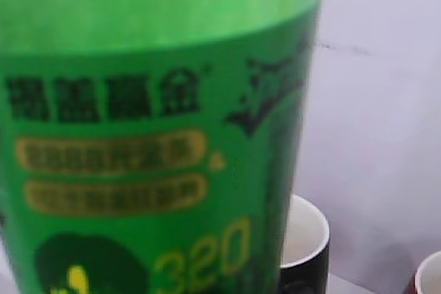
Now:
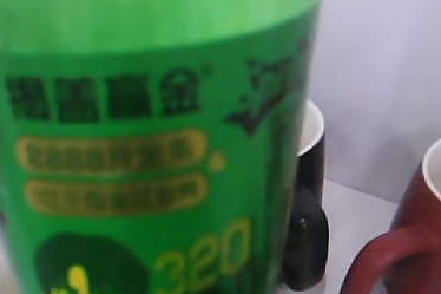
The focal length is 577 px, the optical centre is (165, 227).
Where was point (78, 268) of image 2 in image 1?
moved
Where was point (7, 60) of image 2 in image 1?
on the gripper
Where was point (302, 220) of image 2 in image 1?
out of view
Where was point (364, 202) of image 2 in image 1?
out of view
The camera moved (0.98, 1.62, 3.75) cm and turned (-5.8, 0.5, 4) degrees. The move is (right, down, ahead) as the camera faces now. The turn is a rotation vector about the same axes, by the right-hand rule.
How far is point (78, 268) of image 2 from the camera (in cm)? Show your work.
Same point in image 1: it moved, so can't triangulate
Depth by eye ~ 7.6 cm
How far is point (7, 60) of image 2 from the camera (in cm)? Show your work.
Same point in image 1: it moves with the camera, so can't triangulate
Depth by eye ~ 6.1 cm
